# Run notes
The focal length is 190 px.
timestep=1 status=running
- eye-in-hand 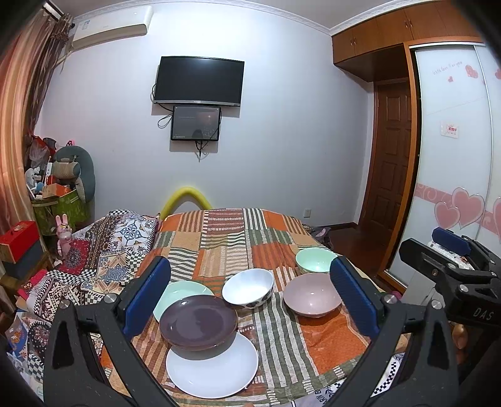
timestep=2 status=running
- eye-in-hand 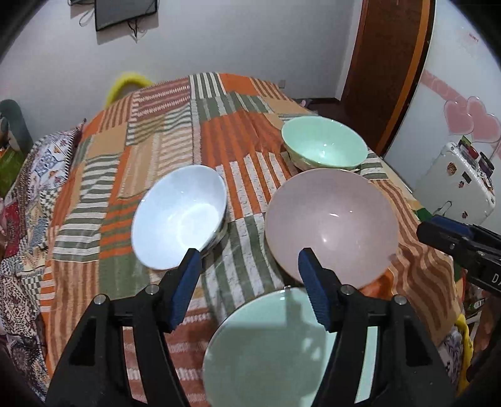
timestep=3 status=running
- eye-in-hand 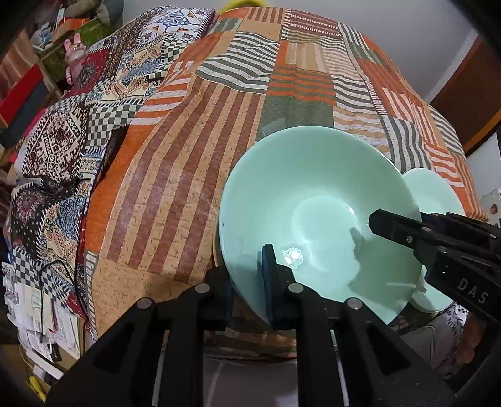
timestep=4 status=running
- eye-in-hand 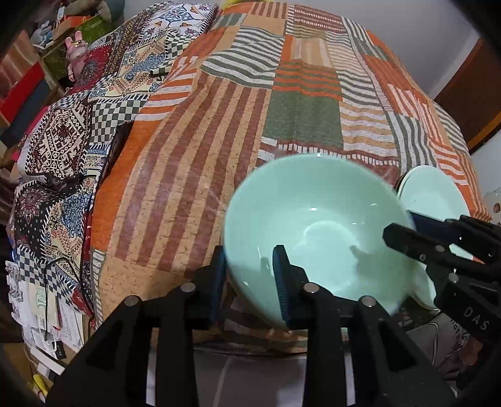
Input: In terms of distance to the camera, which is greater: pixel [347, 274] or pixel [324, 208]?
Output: Pixel [324, 208], by depth.
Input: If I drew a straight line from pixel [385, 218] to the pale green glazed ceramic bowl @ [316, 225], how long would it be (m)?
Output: approx 0.061 m
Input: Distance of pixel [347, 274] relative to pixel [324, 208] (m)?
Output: 0.059 m
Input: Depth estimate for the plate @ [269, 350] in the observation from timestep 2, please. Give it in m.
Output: Roughly 0.158 m.
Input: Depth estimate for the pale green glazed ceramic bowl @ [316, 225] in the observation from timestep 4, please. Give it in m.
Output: The camera is 0.150 m from the pale green glazed ceramic bowl @ [316, 225] in the observation from timestep 4.
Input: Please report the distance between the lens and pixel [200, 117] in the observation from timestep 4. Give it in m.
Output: Close to 0.220 m.
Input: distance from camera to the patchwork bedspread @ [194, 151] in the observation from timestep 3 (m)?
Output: Maybe 0.206 m.
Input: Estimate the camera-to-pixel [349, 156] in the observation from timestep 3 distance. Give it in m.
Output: 0.137 m or so.
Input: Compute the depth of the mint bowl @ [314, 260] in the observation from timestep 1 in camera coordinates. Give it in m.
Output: 0.600 m, roughly.
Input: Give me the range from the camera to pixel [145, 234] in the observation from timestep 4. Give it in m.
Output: Close to 0.150 m.
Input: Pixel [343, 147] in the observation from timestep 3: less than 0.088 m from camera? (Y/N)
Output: N.
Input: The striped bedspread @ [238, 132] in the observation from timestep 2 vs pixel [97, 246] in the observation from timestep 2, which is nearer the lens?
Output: Pixel [97, 246] in the observation from timestep 2, by the look of it.
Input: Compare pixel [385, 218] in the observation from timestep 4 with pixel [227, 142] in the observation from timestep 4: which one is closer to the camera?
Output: Pixel [385, 218] in the observation from timestep 4 is nearer.
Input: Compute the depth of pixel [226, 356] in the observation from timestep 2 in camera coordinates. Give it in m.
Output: Roughly 0.148 m.
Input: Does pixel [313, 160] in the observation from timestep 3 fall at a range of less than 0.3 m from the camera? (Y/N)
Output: Y.
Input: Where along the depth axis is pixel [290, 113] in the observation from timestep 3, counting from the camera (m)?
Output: Looks like 0.250 m.
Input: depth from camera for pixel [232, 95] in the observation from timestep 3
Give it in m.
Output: Looks like 0.262 m.
